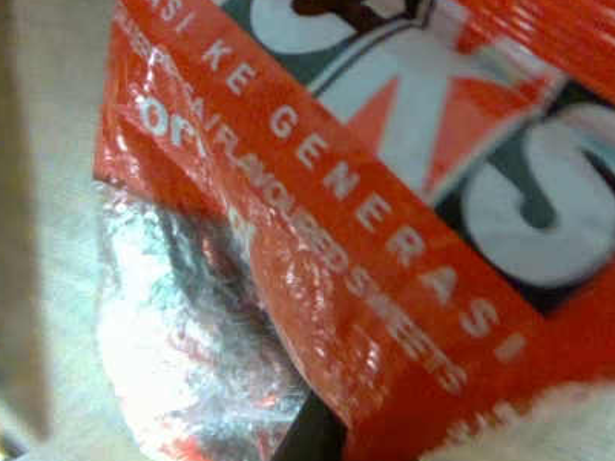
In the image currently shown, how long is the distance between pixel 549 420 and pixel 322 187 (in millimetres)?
68

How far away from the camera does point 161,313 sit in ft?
0.415

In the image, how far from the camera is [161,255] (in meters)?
0.122

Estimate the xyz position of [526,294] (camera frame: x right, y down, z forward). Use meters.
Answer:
(0.034, 0.010, 0.075)

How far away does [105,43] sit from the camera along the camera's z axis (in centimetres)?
13.0

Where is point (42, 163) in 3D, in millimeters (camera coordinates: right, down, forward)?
(-84, -22, 164)

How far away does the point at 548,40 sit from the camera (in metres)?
0.079

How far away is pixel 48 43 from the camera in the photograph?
0.142 m

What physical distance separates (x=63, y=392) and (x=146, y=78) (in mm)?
166

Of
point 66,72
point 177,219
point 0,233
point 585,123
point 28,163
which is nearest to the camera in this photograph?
point 585,123

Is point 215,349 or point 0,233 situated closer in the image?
point 215,349

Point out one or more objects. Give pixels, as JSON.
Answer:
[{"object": "crinkled red film", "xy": [471, 158]}]

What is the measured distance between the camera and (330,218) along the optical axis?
82 millimetres

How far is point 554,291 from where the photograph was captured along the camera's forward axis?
7.4 cm

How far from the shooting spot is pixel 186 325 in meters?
0.123

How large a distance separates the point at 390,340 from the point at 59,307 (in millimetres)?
156

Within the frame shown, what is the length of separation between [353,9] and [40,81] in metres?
0.107

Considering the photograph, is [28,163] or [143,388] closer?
[143,388]
